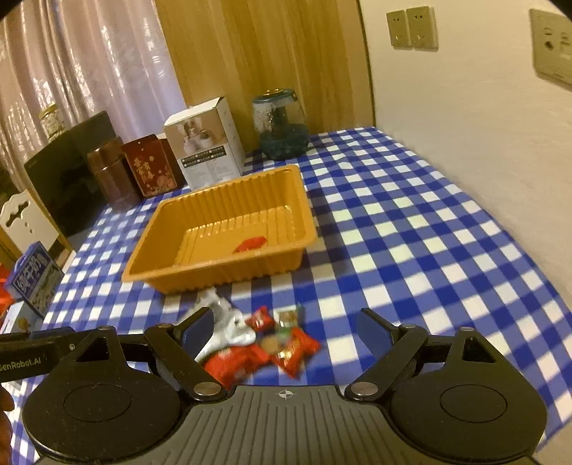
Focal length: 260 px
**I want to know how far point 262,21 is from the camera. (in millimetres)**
Point 262,21 sits 483 mm from the camera.

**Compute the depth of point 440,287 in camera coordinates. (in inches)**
From the viewpoint of this photo, point 440,287 is 11.1 in away.

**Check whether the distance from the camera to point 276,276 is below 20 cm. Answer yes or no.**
no

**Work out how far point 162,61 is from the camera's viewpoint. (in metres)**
In this image, the depth of point 162,61 is roughly 1.086 m.

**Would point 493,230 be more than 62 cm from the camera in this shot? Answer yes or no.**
no

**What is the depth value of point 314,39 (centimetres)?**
The camera is separated from point 314,39 by 53.1 cm.

